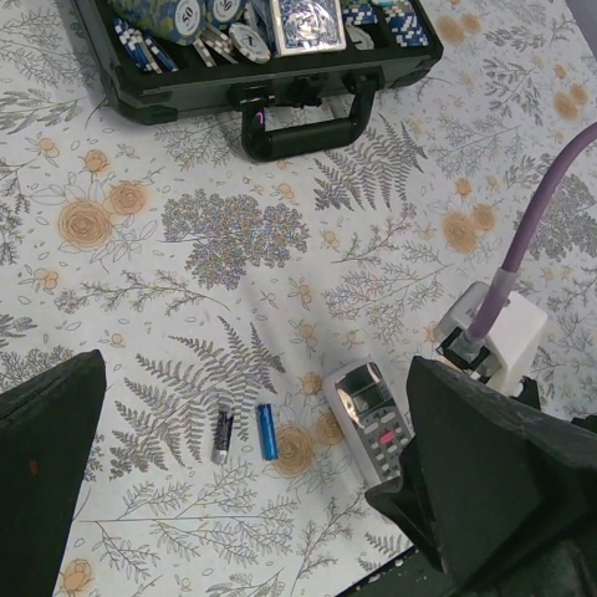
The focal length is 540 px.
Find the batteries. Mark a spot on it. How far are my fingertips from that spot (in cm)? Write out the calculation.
Where the fingertips would meet: at (257, 371), depth ≈ 14.9 cm
Batteries: at (266, 430), depth ≈ 41.2 cm
Ahead = object depth - fingertip depth = 41.2 - 14.9 = 26.3 cm
Right of the fingertips ≈ 0.4 cm
Down from the fingertips ≈ 7.9 cm
Total distance = sqrt(ahead^2 + right^2 + down^2) = sqrt(26.3^2 + 0.4^2 + 7.9^2) = 27.5 cm
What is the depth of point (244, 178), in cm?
47.4
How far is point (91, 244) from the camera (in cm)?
40.9
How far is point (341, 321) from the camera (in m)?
0.470
